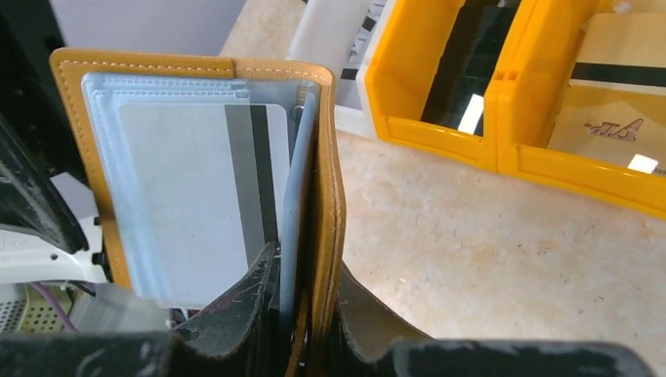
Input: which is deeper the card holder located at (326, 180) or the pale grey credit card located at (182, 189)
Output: It would be the pale grey credit card.
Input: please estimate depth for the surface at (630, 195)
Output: Somewhere near 26.8 cm.
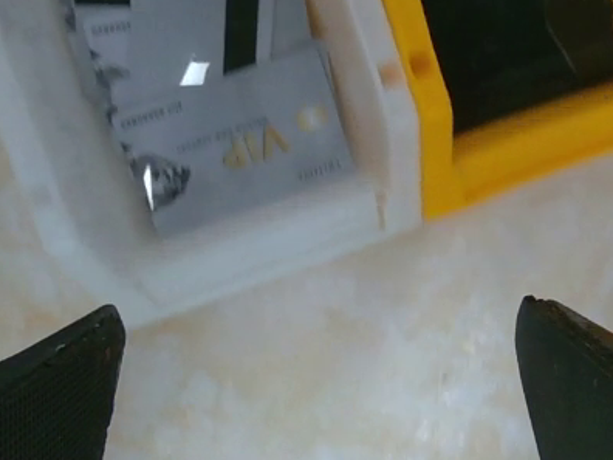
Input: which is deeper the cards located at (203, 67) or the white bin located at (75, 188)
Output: It would be the cards.
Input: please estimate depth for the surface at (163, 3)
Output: Somewhere near 26.1 cm.
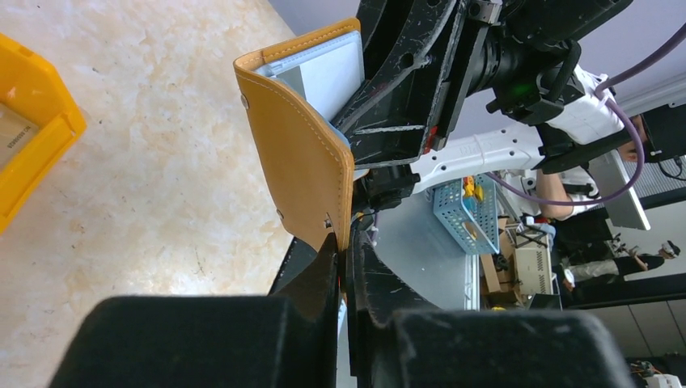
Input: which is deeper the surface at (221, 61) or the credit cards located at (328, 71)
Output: It would be the surface at (221, 61).
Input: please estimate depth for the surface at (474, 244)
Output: Somewhere near 90.4 cm.
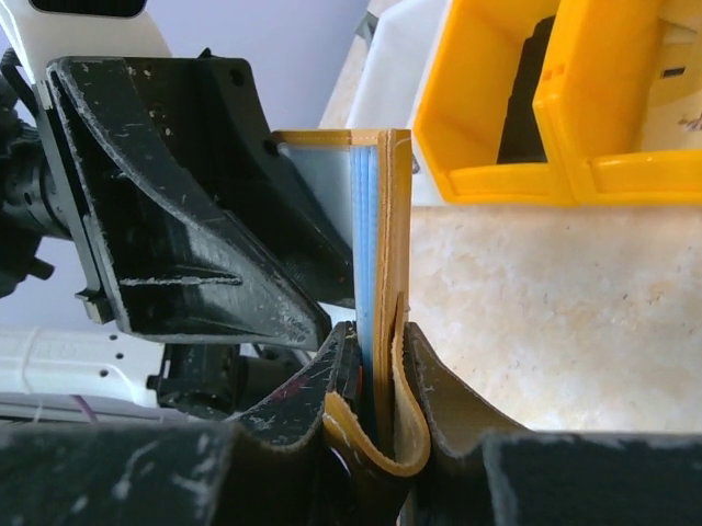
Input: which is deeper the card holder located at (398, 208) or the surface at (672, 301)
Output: It would be the surface at (672, 301).
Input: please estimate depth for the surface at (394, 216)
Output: Somewhere near 10.0 cm.
